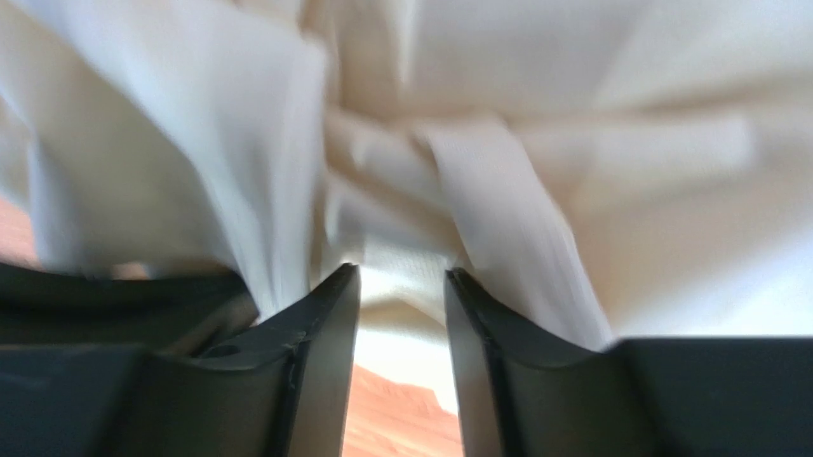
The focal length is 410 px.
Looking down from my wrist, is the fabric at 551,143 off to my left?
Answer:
No.
